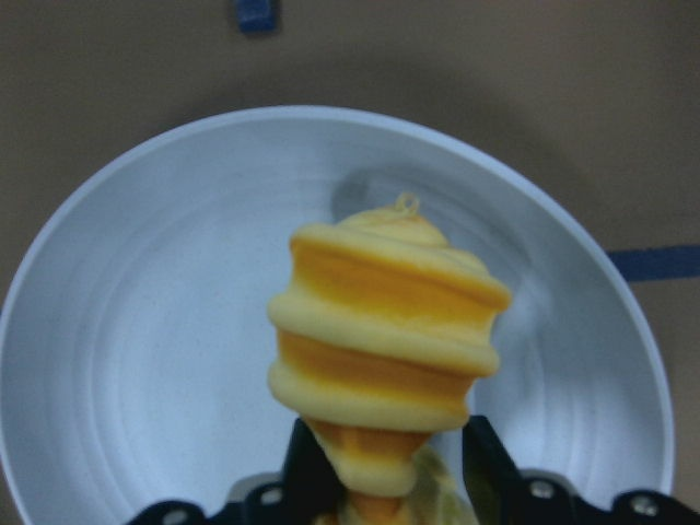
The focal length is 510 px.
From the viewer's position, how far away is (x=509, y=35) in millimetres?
145

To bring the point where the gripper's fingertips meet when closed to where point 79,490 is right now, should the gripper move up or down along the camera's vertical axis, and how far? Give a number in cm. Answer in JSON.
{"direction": "down", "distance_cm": 2.3}

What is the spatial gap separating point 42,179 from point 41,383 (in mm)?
69

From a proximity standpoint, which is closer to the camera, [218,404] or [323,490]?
[323,490]

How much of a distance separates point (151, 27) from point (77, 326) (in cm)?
9.8

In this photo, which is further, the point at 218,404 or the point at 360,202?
the point at 218,404

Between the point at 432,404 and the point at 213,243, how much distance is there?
8.8cm

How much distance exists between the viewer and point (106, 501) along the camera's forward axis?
18.4 cm

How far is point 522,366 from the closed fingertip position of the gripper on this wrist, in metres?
0.049

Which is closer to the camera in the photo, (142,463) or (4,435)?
(4,435)

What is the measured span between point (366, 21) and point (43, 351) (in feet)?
0.473

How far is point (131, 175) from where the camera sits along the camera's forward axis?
141 millimetres

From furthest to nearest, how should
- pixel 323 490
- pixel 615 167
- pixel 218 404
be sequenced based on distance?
1. pixel 218 404
2. pixel 615 167
3. pixel 323 490

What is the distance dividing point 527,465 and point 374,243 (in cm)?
10.5

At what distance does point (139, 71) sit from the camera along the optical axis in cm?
16.1

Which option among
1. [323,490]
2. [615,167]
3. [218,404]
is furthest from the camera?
[218,404]

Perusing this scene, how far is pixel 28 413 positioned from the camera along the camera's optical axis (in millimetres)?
165

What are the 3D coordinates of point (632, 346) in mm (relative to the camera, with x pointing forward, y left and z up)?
(151, -83, -25)

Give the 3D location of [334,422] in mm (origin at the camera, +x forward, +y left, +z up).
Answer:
(117, 4, -37)

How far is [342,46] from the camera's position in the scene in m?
0.151

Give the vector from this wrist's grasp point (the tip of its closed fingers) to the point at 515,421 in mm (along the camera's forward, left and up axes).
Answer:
(6, -41, 6)

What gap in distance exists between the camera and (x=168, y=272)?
0.550 feet

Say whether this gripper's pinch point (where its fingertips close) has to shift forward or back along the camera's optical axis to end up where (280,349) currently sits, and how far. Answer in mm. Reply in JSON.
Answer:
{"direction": "back", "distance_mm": 38}

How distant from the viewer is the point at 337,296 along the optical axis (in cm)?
11.3

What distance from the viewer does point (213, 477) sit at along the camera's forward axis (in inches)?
7.36

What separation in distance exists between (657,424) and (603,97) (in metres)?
0.096

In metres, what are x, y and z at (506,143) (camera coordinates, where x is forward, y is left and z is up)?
(0.151, -0.046, 0.035)
